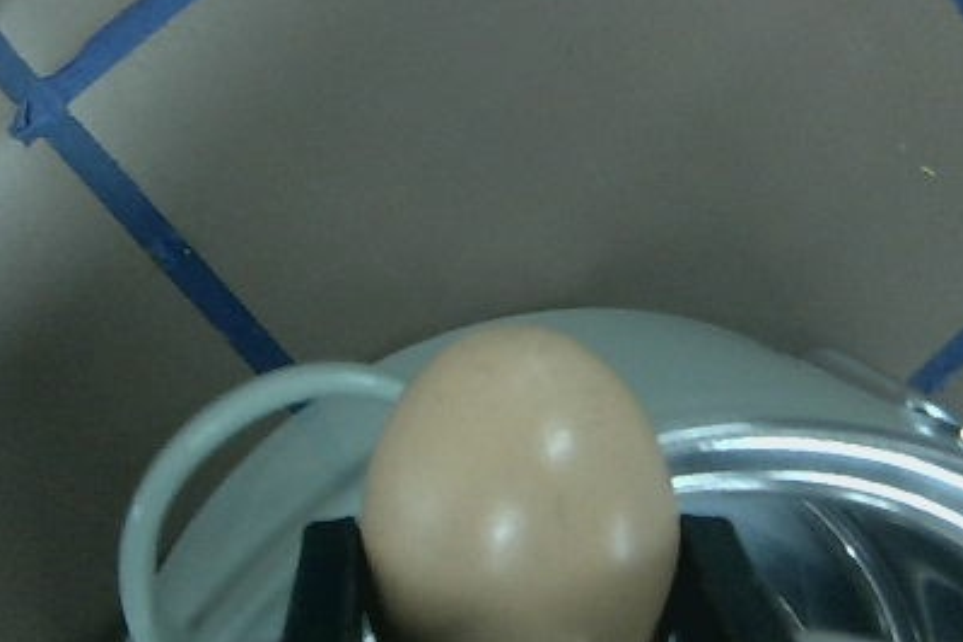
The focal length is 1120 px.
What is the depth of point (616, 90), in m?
0.337
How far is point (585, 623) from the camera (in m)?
0.137
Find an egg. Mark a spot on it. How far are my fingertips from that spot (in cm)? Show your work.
Where the fingertips would meet: at (515, 590), depth ≈ 16.0 cm
Egg: at (522, 517), depth ≈ 13.9 cm
Ahead = object depth - fingertip depth = 13.9 - 16.0 = -2.1 cm
Right of the fingertips ≈ -0.1 cm
Down from the fingertips ≈ -1.7 cm
Straight-line distance = √(ahead² + right² + down²) = √((-2.1)² + (-0.1)² + (-1.7)²) = 2.7 cm
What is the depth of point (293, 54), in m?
0.316
